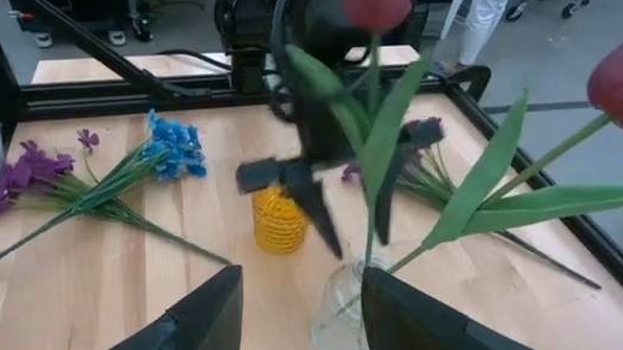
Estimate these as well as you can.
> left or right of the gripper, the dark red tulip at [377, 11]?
Right
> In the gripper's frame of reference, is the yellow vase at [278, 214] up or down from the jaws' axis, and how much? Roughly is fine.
Down by 8cm
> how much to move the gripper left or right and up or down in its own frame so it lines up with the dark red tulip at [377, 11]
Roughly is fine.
Right by 6cm / up by 9cm
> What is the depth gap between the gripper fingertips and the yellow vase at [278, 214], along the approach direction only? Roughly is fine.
Around 27cm
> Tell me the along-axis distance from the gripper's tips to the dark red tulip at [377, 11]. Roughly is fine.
Around 18cm
